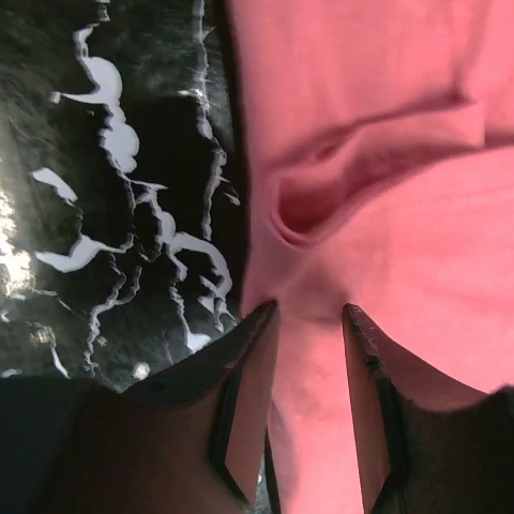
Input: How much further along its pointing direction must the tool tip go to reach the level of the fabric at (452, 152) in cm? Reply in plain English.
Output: The approach depth from the fingertips to the fabric at (452, 152) is about 4.5 cm.
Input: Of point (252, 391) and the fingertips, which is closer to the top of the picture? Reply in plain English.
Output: The fingertips are nearer the top of the picture than point (252, 391).
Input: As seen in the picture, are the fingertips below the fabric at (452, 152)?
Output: Yes.
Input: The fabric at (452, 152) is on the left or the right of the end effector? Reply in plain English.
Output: In this image, the fabric at (452, 152) sits on the gripper's right.
